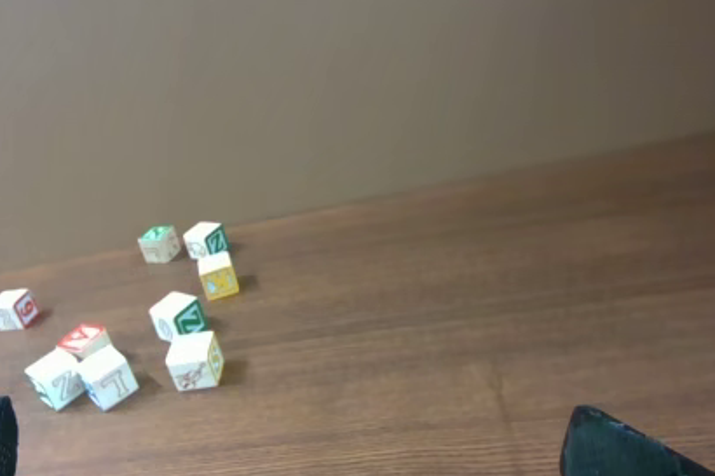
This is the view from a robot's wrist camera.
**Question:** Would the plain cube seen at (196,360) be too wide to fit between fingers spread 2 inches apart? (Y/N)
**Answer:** N.

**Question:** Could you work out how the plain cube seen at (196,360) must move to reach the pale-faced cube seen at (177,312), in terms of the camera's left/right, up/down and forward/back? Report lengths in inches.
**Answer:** left 1.0, up 0.9, forward 2.3

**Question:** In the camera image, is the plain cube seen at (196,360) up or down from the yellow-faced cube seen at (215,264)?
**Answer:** down

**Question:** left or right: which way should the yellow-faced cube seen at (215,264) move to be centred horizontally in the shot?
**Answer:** right

